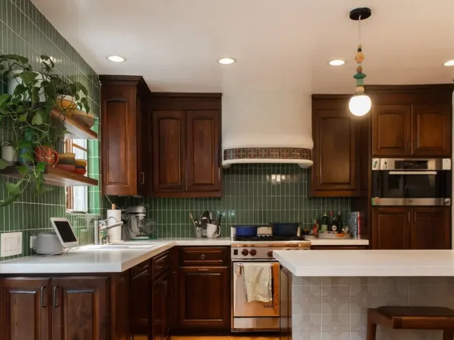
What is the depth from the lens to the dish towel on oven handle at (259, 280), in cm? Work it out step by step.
Edge pixels: (257, 262), (257, 301)
Physical span across the view ≈ 36.0 cm
Span in pixels = 301 - 262 = 39 px
Focal length ≈ 400 px
Depth = focal length · physical span / span in pixels = 400 · 36.0 / 39 = 369.2 cm
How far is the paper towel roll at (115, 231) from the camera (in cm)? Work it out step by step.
Edge pixels: (114, 209), (115, 242)
Physical span across the view ≈ 30.0 cm
Span in pixels = √((115 - 114)² + (242 - 209)²) = 33 px
Depth = focal length · physical span / span in pixels = 400 · 30.0 / 33 = 363.6 cm
